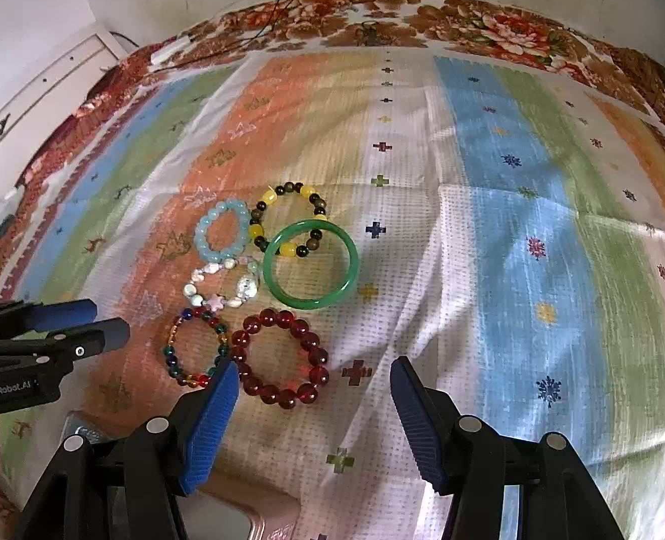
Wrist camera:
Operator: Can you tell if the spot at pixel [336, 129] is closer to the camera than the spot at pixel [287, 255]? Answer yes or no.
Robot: No
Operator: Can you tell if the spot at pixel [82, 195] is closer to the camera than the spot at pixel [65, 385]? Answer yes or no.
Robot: No
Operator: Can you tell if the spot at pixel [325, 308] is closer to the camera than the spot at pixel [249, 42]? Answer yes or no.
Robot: Yes
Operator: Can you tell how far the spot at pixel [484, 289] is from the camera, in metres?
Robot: 0.207
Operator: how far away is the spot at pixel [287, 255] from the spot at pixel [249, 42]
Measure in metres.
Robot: 0.698
